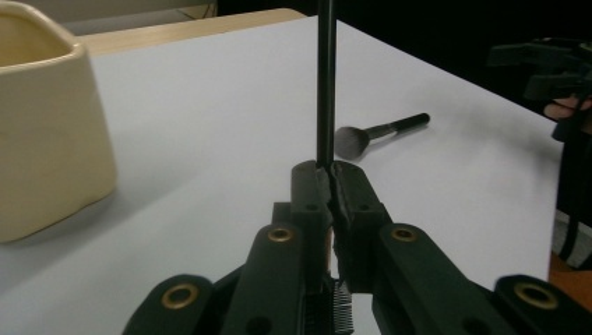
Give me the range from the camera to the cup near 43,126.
155 millimetres
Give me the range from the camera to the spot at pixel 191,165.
262 millimetres
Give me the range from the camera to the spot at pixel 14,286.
168 millimetres
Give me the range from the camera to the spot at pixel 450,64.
922 millimetres
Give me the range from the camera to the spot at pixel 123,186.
231 millimetres
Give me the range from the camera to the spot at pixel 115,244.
198 millimetres
